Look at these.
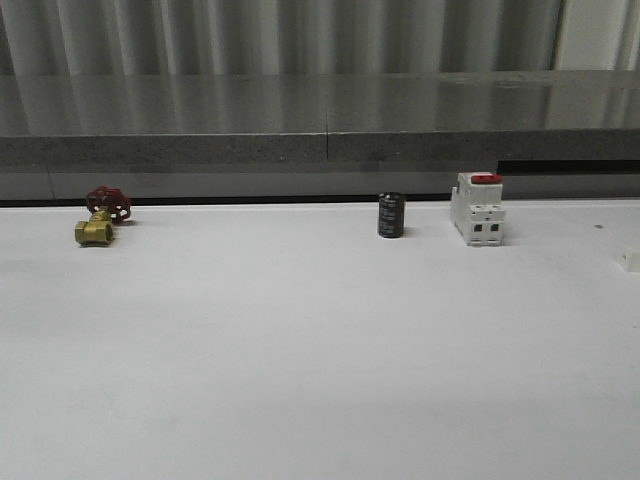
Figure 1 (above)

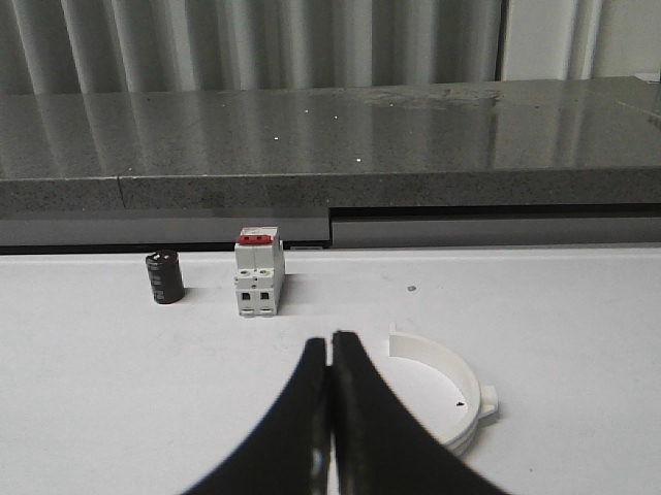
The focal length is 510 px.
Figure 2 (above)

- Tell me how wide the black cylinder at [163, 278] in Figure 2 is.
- 1.2 inches
